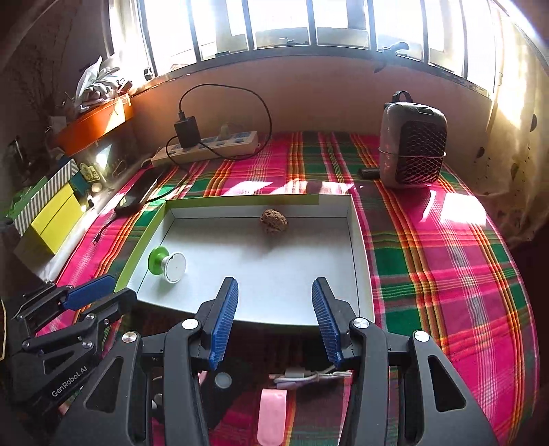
distance camera to the power strip at pixel 211,142: 42.4 centimetres
camera range to the phone at pixel 137,191: 34.6 centimetres
distance camera to the brown walnut at pixel 273,221: 22.4 centimetres
distance camera to the point at 268,69: 37.6 centimetres
depth reading for the green-and-white spool at pixel 167,263: 19.1 centimetres
estimated depth of the small heater at pixel 411,140: 21.7 centimetres
lens-to-point at 225,184 distance: 32.8 centimetres
camera range to the shallow white box lid at pixel 360,254: 18.5 centimetres
